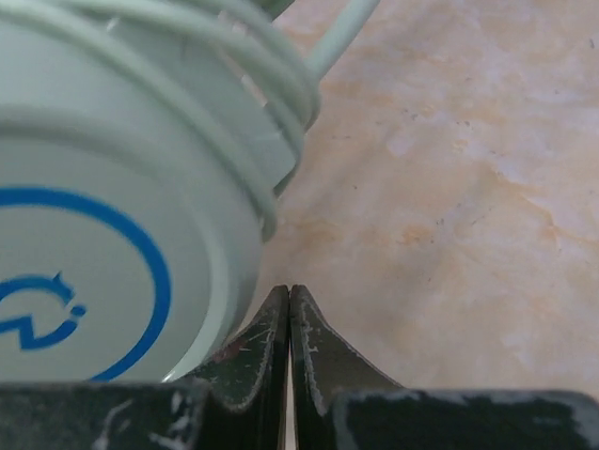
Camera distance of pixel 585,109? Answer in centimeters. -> 23.3 cm.
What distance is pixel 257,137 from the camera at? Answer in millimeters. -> 109 mm.
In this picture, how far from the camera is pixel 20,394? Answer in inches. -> 1.3 in.
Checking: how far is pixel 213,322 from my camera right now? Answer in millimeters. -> 119 mm.
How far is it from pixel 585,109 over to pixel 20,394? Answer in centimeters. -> 26.9 cm.
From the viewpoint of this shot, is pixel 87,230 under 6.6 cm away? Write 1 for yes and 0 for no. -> 0
